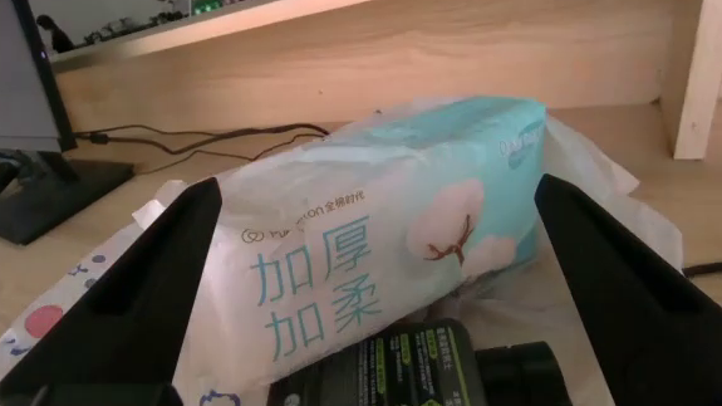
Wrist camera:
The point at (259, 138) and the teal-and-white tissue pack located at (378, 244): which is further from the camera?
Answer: It's the point at (259, 138).
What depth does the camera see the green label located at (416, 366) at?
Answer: Roughly 18.6 centimeters from the viewpoint.
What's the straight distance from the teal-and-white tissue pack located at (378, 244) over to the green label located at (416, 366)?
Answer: That's roughly 6.0 centimeters.
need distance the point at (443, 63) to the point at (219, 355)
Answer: Roughly 37.2 centimeters.
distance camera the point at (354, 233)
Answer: I'd estimate 16.5 centimeters.
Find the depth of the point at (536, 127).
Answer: The camera is 21.5 centimeters from the point at (536, 127).
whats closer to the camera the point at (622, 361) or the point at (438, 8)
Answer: The point at (622, 361), it seems.
